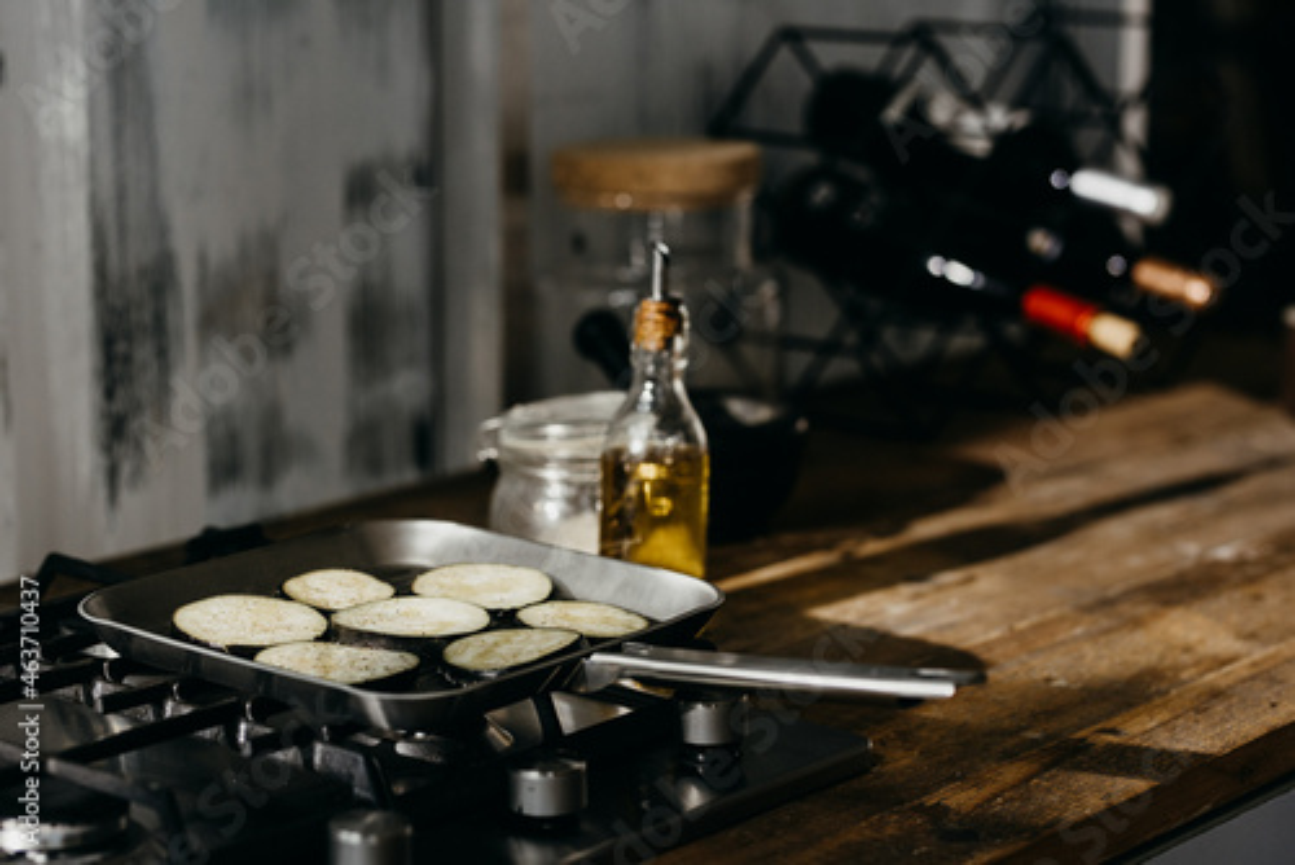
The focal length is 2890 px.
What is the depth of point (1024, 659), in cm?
150.0
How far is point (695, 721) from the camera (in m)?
1.325
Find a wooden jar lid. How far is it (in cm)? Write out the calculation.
Pixel: (656, 172)
Edges: (552, 174), (760, 169)
Size in the image = √((760 - 552)² + (174 - 169)²) = 208 px
Actual size ≈ 13.3 cm
Distance from the camera = focal length × actual size / size in the image = 2890 × 13.3 / 208 = 184.8 cm
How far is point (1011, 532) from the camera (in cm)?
173.5
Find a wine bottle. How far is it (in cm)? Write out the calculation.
Pixel: (964, 154)
Edges: (806, 104), (1169, 208)
Size in the image = √((1169 - 806)² + (208 - 104)²) = 378 px
Actual size ≈ 25.2 cm
Distance from the camera = focal length × actual size / size in the image = 2890 × 25.2 / 378 = 192.7 cm
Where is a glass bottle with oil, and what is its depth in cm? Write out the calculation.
Pixel: (656, 446)
Edges: (656, 565), (659, 244)
Size in the image = √((659 - 656)² + (565 - 244)²) = 321 px
Actual size ≈ 17.2 cm
Distance from the camera = focal length × actual size / size in the image = 2890 × 17.2 / 321 = 154.9 cm
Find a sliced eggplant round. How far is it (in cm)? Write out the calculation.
Pixel: (340, 661)
Edges: (257, 656), (415, 666)
Size in the image = √((415 - 257)² + (666 - 656)²) = 158 px
Actual size ≈ 7.2 cm
Distance from the camera = focal length × actual size / size in the image = 2890 × 7.2 / 158 = 131.7 cm
